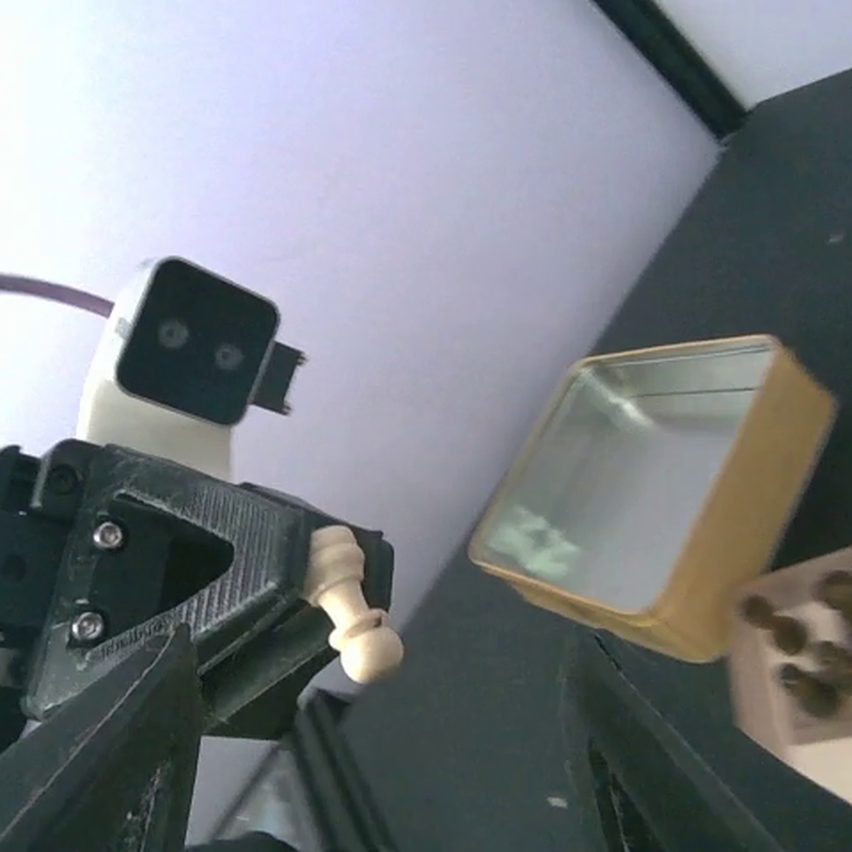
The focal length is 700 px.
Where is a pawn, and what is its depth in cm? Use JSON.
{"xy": [787, 631], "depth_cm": 30.4}
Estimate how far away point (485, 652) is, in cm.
52.3
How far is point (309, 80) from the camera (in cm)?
62.6
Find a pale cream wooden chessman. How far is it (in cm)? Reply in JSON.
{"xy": [370, 646], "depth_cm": 12.3}
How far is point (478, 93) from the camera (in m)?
0.671
